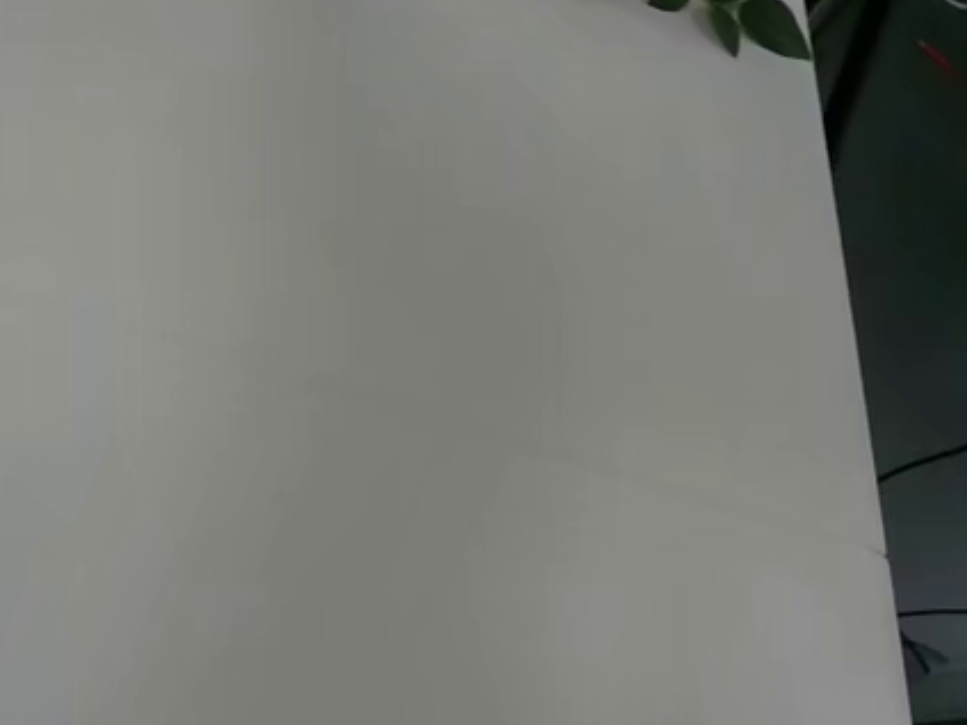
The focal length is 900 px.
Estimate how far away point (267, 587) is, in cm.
36.8
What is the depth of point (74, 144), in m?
0.449
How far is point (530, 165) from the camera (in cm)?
55.4
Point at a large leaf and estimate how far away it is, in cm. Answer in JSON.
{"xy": [769, 21], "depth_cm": 73.3}
